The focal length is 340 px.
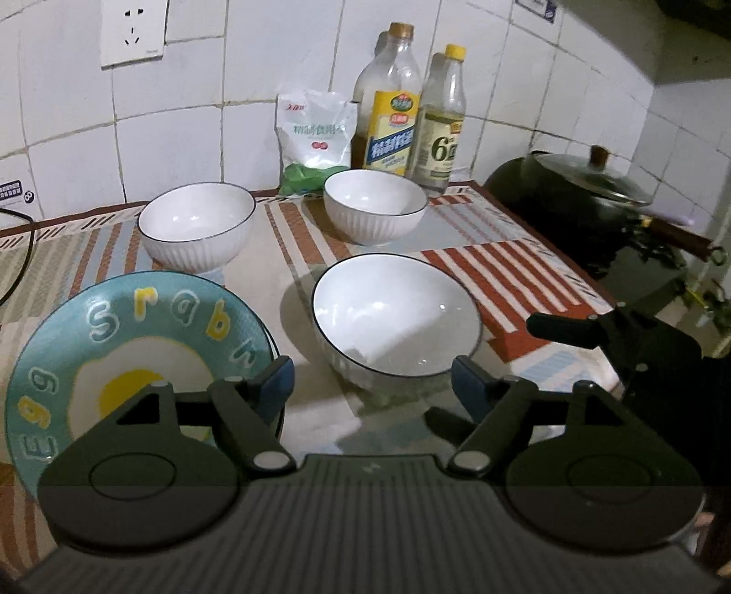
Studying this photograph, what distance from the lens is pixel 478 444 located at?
0.064m

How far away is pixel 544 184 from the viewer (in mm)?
505

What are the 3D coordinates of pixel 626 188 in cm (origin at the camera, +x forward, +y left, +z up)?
(45.2, -44.7, 16.4)

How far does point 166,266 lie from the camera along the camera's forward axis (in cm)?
30.9

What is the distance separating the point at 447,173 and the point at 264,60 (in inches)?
12.78

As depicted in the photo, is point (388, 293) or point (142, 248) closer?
point (388, 293)

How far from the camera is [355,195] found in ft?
1.355

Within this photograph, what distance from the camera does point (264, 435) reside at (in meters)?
0.070

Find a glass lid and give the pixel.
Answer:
(601, 177)

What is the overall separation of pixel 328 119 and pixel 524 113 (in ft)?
1.374

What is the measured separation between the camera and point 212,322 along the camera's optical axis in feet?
0.736

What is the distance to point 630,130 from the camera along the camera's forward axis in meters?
0.771

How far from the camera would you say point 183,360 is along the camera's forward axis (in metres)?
0.206

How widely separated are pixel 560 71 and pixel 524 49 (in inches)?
5.15

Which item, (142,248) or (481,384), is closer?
(481,384)

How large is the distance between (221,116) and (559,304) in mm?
494

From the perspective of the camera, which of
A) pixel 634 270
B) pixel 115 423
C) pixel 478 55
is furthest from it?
pixel 634 270

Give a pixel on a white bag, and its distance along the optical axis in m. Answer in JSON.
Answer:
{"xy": [315, 136], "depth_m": 0.436}

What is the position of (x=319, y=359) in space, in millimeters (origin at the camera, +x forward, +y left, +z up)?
(258, 38, -59)
